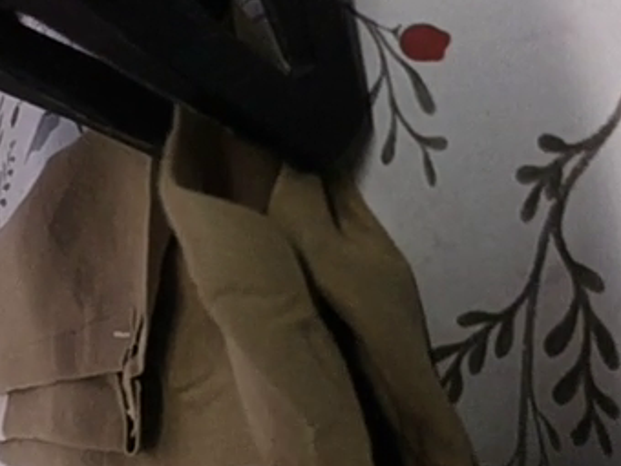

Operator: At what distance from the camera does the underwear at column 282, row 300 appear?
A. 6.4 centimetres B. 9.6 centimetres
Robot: B
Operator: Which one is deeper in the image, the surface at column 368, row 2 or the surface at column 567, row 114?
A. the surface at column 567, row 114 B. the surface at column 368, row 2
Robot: B
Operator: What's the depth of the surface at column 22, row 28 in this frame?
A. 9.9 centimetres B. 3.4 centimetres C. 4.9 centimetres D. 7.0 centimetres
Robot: A
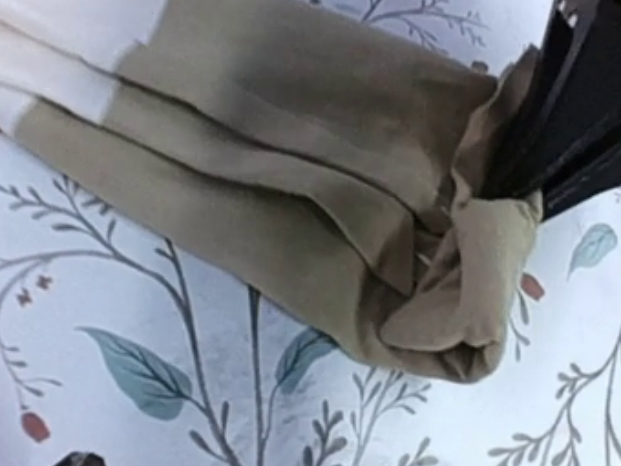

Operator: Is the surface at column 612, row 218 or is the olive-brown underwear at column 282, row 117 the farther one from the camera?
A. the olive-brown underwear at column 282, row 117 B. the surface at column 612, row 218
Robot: B
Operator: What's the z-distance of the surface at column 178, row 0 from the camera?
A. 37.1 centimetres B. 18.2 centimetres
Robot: B
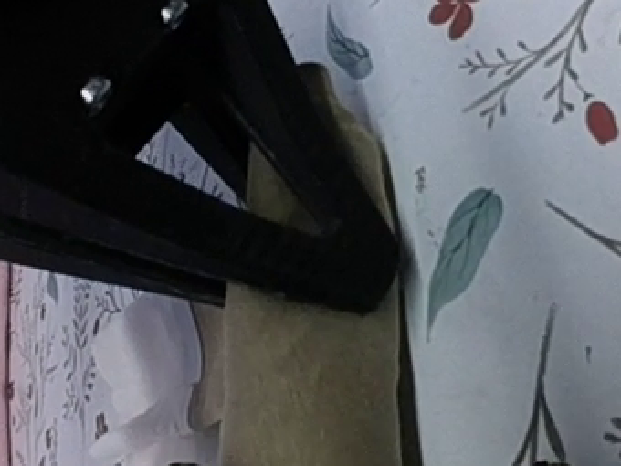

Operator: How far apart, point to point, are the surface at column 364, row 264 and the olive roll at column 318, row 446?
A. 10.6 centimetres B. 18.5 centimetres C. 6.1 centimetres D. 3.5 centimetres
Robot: D
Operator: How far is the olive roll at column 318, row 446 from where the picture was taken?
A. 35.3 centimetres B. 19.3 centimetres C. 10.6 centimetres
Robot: C
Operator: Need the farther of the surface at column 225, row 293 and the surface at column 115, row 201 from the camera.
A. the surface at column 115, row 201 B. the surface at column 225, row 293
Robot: B
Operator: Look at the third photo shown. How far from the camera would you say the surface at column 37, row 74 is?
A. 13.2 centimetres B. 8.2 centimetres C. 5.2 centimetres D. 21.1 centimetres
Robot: B
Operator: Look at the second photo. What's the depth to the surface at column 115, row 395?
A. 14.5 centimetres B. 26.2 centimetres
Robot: A
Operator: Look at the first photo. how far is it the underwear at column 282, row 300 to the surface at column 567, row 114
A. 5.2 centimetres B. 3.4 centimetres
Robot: A
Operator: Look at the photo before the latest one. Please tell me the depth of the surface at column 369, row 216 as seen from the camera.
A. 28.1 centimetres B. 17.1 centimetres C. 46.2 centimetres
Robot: B
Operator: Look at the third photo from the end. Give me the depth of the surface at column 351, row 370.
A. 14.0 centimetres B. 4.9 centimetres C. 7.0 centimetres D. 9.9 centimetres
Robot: D
